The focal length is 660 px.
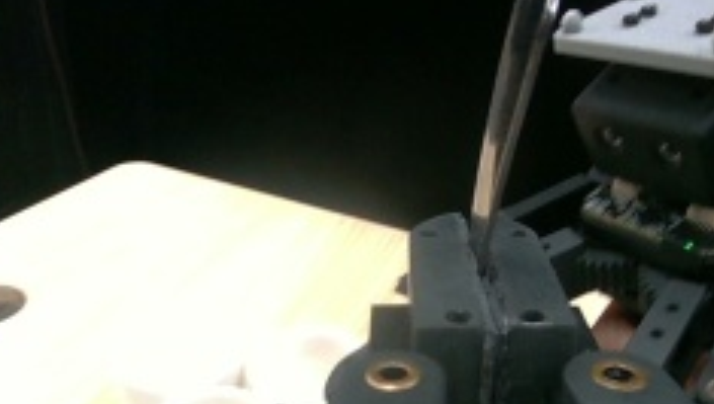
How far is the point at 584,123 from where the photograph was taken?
0.197 m

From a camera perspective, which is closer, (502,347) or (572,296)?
(502,347)

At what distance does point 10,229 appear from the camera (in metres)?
0.565

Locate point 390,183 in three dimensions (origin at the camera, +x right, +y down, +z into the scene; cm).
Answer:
(6.2, -3.2, 117.9)

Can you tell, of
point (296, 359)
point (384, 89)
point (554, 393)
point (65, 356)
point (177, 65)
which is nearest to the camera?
point (554, 393)

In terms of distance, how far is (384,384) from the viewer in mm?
71

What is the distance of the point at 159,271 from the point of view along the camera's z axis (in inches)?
20.59

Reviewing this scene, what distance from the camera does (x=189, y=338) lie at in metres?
0.453

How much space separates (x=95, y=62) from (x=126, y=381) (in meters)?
1.285

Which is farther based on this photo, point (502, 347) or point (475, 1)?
point (475, 1)

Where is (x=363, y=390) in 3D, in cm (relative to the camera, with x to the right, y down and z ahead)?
(0.1, 2.0, 6.9)

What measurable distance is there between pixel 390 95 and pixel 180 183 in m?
0.526

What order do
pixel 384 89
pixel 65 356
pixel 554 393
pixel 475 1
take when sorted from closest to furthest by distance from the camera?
pixel 554 393
pixel 65 356
pixel 475 1
pixel 384 89

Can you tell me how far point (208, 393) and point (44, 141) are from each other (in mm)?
1408

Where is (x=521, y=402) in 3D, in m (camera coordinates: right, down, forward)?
(0.020, 0.025, 0.078)

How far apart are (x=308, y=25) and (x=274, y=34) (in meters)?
0.076

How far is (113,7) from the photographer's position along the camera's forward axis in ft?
4.502

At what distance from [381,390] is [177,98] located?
4.522 ft

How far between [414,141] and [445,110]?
3.25 inches

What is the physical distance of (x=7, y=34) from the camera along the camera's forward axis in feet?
4.553

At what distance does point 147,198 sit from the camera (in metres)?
0.631

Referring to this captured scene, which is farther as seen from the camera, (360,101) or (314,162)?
(314,162)

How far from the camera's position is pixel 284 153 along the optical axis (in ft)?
4.215
